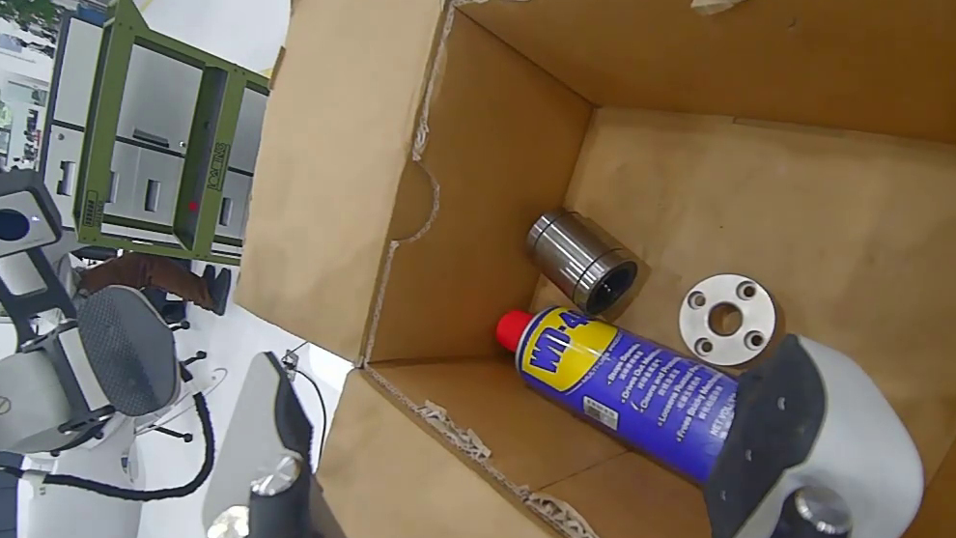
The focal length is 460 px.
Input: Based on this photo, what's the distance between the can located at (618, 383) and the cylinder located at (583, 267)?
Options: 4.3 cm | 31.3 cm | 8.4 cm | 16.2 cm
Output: 8.4 cm
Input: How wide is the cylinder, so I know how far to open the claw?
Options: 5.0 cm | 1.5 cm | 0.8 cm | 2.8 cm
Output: 5.0 cm
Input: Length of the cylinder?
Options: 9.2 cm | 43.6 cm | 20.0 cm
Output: 9.2 cm
